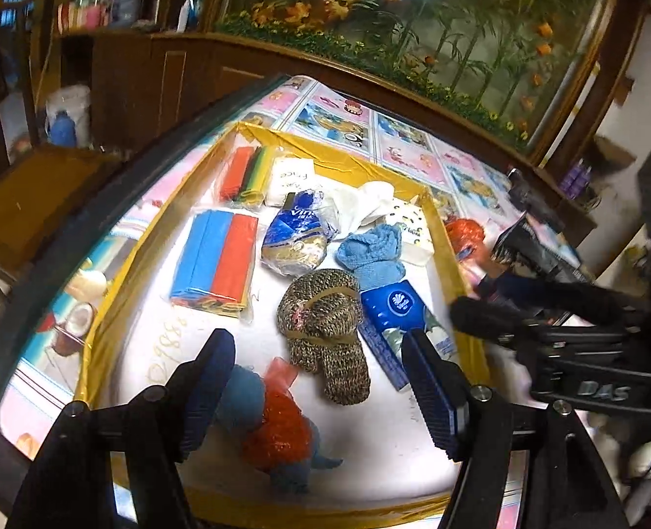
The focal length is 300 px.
> Estimate the distance from the camera to the dark wooden cabinet at (161, 80).
105.9 cm from the camera.
> Depth of the point at (386, 16) from the viewer?
It's roughly 96.6 cm from the lens.
> Kindly provide the distance between the dark wooden cabinet at (161, 80) and the point at (386, 16).
My estimate is 105.9 cm.
